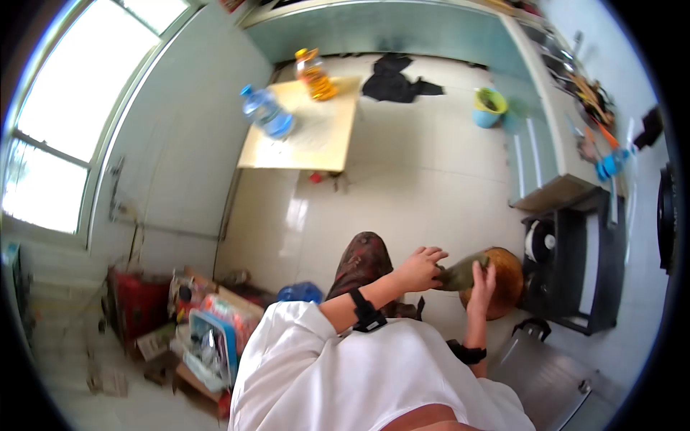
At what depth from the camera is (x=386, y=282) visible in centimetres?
40.0

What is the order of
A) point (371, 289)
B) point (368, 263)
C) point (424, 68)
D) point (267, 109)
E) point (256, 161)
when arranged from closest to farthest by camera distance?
point (371, 289), point (368, 263), point (267, 109), point (256, 161), point (424, 68)

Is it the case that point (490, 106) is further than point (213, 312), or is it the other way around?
point (490, 106)

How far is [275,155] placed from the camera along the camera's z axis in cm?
119.7

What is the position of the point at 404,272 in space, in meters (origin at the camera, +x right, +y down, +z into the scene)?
(0.128, 0.106, 0.407)

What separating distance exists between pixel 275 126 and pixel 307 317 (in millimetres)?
1125

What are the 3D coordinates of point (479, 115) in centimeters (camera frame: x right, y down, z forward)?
(97.5, -70.6, 118.1)

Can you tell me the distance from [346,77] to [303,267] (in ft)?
3.979

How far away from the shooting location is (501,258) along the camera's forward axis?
1.021 metres

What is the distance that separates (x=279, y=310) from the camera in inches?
13.56

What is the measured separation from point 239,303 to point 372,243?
67.0 centimetres

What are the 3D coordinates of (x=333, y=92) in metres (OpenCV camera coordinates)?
(-0.024, -0.739, 1.159)

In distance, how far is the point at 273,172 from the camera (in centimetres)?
177.6

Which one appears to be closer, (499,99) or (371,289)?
(371,289)

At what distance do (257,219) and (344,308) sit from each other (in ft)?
5.596

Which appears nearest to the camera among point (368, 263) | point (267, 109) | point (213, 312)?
point (368, 263)

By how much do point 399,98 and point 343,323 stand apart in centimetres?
165.6

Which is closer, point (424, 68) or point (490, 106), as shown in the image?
point (490, 106)

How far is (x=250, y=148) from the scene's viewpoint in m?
1.259

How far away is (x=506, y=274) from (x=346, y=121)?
127.3 centimetres

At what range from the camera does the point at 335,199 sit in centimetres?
145.7

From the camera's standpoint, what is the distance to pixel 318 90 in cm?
114.2

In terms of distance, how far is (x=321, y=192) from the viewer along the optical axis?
1.481 m
